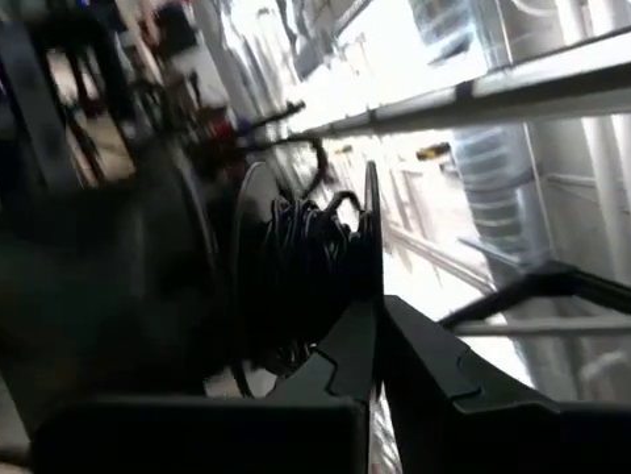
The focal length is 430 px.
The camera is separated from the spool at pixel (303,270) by twelve centimetres.
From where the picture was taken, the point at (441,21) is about two hundred thirty-six centimetres away.
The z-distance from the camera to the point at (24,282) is twelve centimetres.
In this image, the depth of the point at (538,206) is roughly two hundred fifty-three centimetres.
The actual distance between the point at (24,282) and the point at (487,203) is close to two hundred seventy-three centimetres.
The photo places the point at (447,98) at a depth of one hundred ninety-four centimetres.
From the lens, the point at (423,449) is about seven centimetres away.
